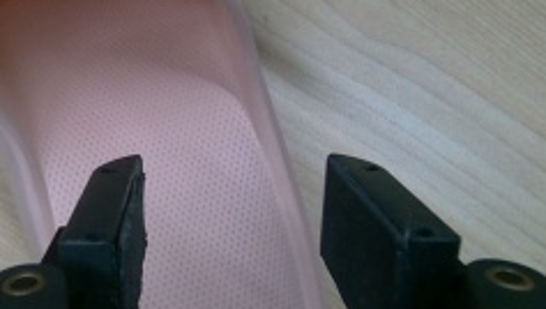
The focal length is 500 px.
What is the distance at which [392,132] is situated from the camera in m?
0.205

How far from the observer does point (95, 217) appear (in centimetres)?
7.6

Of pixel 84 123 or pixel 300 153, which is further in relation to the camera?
pixel 300 153

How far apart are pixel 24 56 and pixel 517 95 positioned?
0.625ft

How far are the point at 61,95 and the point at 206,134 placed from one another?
50 millimetres

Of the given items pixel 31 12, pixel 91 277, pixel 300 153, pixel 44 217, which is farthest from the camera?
pixel 300 153

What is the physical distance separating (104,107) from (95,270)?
100 millimetres

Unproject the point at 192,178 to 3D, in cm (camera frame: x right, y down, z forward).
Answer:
(-2.6, 0.8, 15.6)

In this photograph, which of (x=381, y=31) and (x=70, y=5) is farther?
(x=381, y=31)

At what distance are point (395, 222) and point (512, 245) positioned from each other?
0.147 metres

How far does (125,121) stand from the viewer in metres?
0.159

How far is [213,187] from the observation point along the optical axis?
157 mm

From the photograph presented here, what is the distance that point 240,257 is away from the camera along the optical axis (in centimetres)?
15.4

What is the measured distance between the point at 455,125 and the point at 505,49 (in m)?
0.040

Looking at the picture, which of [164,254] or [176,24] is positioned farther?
[176,24]

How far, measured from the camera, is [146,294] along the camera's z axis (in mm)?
147

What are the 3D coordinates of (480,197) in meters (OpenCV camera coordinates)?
(0.078, 0.017, 0.207)

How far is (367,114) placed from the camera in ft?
0.672

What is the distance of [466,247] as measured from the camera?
203mm

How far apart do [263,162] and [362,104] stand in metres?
0.061

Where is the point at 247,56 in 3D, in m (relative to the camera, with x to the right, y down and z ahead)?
(-0.008, -0.030, 0.155)

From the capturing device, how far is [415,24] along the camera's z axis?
216mm

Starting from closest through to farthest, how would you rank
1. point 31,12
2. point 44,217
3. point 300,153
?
point 44,217
point 31,12
point 300,153
